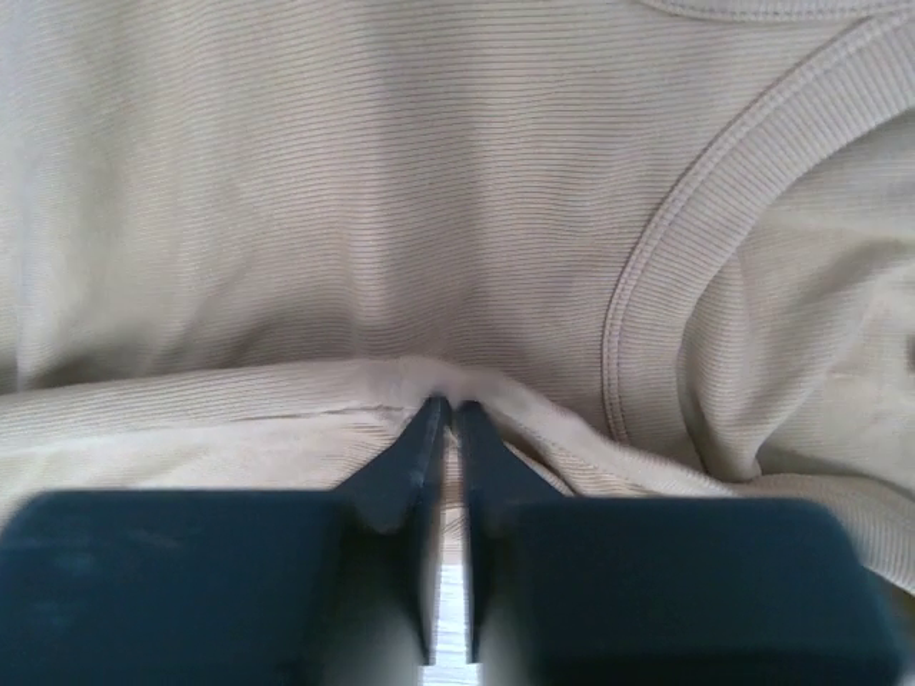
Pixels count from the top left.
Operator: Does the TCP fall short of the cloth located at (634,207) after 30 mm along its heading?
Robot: yes
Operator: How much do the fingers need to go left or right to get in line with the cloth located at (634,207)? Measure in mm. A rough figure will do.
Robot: right by 53 mm
